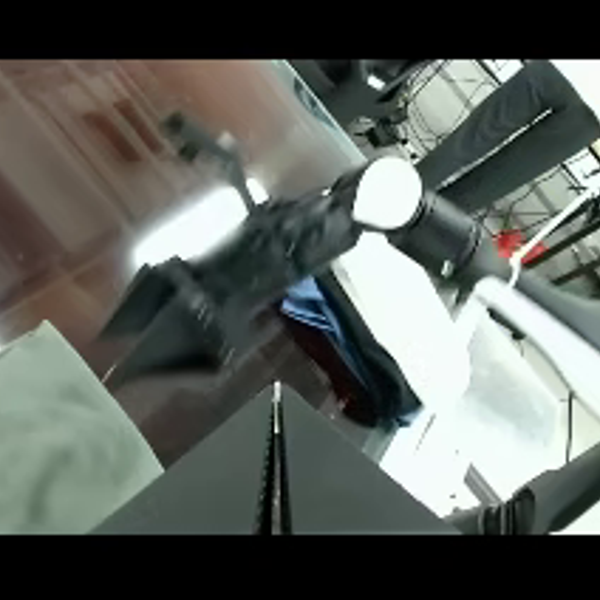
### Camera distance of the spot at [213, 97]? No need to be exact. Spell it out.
Nine hundred eighty-three millimetres.

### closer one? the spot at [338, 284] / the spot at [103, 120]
The spot at [103, 120].

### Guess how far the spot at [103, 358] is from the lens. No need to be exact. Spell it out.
Six hundred fifty-two millimetres.

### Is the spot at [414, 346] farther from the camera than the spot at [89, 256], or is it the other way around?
The spot at [414, 346].

